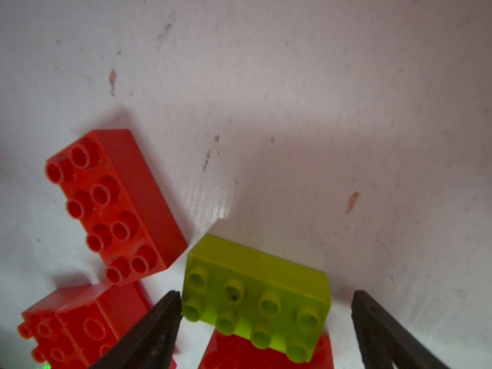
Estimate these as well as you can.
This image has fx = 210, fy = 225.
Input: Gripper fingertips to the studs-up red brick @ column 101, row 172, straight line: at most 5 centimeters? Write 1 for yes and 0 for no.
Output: 0
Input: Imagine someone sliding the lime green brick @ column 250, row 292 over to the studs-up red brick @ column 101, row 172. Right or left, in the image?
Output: left
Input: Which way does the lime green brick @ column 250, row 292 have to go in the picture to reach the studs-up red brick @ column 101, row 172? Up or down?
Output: up
